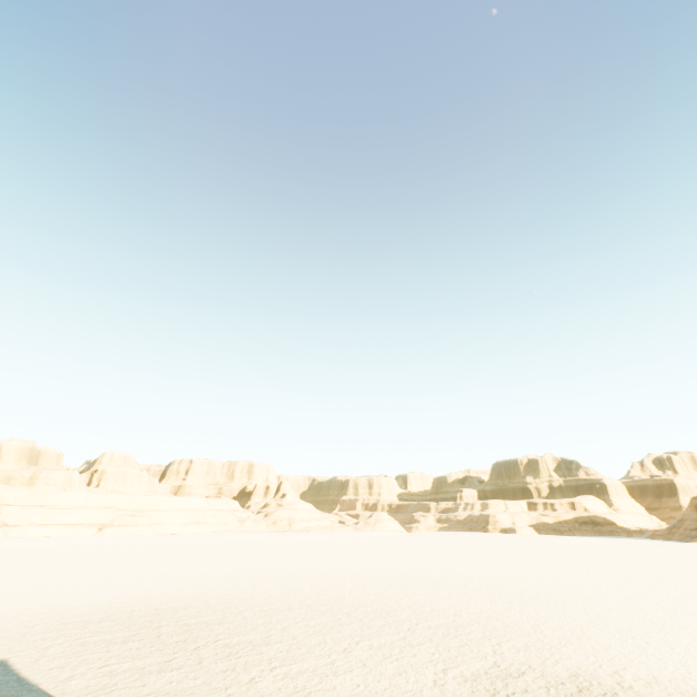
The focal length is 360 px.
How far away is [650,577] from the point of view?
2823 cm

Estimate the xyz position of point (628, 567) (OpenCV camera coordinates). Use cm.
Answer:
(2683, 2110, 3383)

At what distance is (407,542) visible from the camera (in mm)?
64627

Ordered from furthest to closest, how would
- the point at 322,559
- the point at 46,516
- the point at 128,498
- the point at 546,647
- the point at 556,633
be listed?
the point at 128,498 → the point at 46,516 → the point at 322,559 → the point at 556,633 → the point at 546,647

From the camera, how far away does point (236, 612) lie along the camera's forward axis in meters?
17.3

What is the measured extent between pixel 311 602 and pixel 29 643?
11.9 m

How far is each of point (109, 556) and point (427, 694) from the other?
43.2 m

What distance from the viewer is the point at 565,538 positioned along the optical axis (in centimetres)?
7215

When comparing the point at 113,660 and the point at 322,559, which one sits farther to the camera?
the point at 322,559

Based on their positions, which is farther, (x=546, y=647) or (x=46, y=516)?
(x=46, y=516)

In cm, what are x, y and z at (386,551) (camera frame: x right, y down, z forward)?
(520, 2752, 4793)

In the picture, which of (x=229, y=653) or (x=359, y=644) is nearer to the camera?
(x=229, y=653)

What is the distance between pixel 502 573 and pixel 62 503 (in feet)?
268

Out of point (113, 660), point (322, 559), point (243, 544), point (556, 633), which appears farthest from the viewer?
point (243, 544)

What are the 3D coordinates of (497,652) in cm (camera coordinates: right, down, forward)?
(524, 1068, 1242)

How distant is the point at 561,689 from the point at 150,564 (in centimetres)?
3562

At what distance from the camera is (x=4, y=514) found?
61071mm

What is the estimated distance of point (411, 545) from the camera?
57374 mm

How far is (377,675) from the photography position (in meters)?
10.5

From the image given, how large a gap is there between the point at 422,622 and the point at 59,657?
535 inches

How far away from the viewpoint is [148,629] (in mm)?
14552

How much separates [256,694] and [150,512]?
84810mm

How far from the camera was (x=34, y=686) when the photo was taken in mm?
9745
